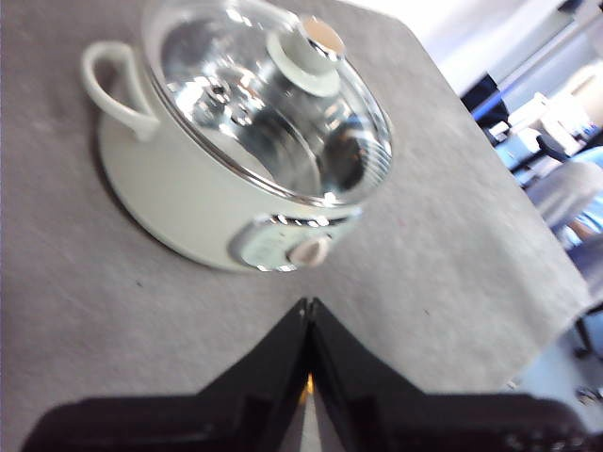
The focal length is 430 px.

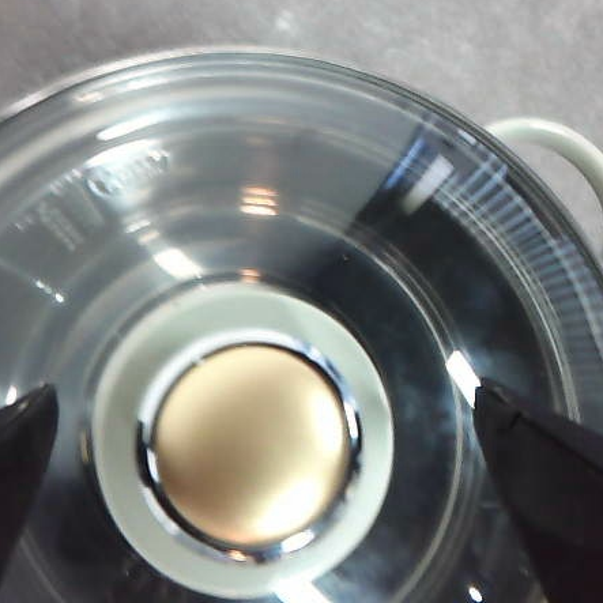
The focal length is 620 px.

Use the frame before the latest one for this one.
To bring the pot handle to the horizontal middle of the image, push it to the right.
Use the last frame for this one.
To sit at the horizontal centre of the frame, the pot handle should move left.
